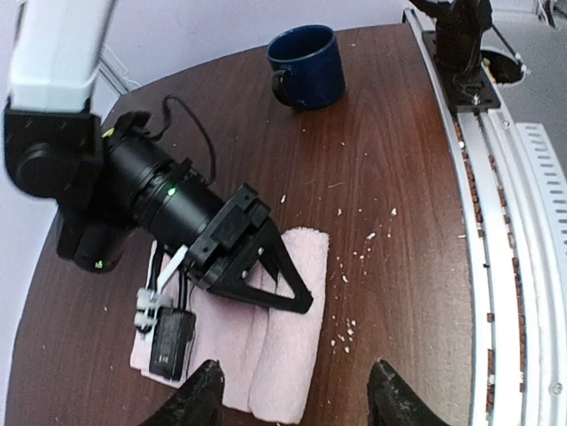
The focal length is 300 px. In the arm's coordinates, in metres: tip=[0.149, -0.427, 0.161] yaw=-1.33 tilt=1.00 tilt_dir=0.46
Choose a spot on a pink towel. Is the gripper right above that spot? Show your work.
Pink towel: pixel (264, 348)
Where the gripper would land: (354, 379)
Error right in the picture ≈ -0.068 m
Error up in the picture ≈ 0.027 m
Picture right, in the arm's axes = (cos(yaw), sin(yaw)) = (cos(-1.33), sin(-1.33)) = (0.238, -0.971)
Picture up, in the arm's axes = (-sin(yaw), cos(yaw)) = (0.971, 0.238)
Move = error right · picture right + error up · picture up = -0.068 · (0.238, -0.971) + 0.027 · (0.971, 0.238) = (0.010, 0.072) m
Target = tip + move = (0.149, -0.427) + (0.010, 0.072) = (0.159, -0.355) m
Distance to move = √(0.010² + 0.072²) = 0.073 m
Lined up (within 0.02 m)? 0.073 ≥ 0.02, so no
